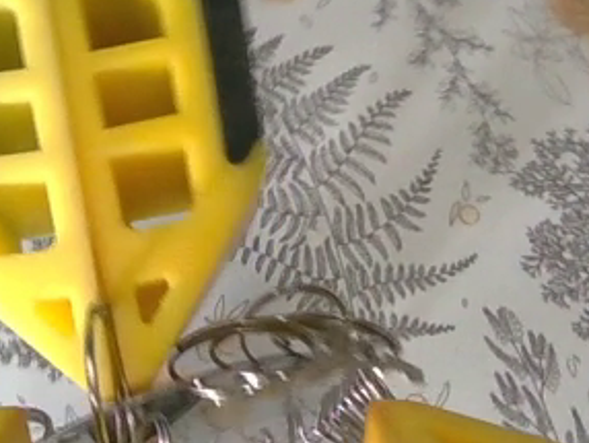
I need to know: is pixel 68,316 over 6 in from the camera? nope
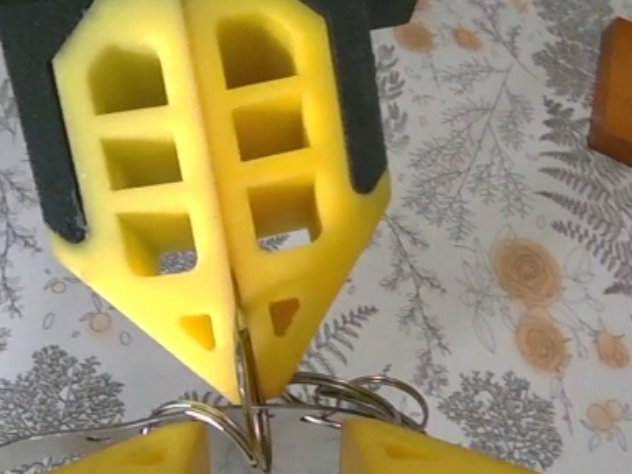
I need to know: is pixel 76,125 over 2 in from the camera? yep
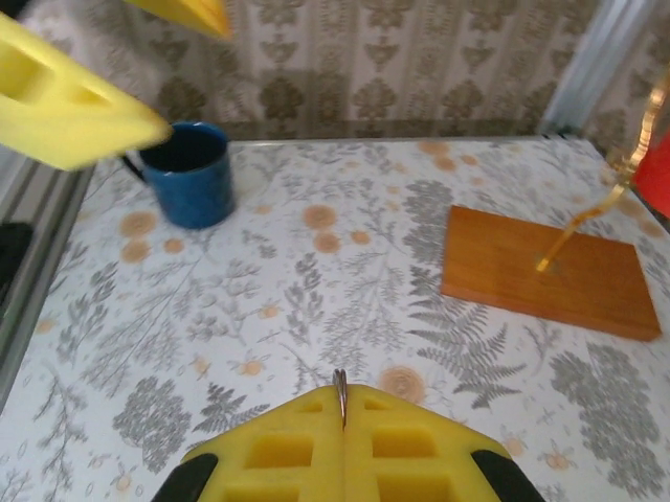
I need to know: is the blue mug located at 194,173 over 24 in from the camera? nope
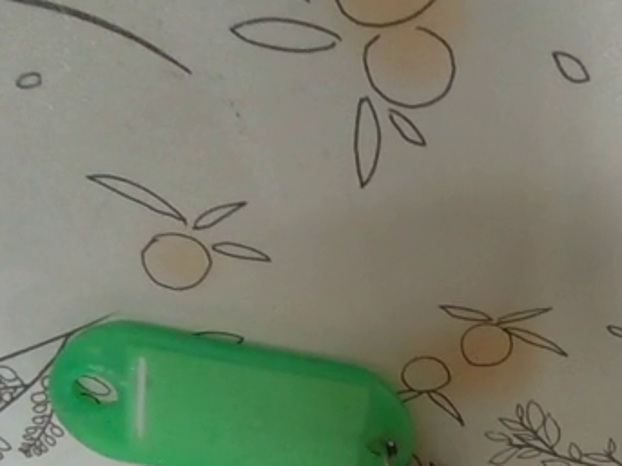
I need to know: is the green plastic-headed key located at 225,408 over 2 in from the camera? yep
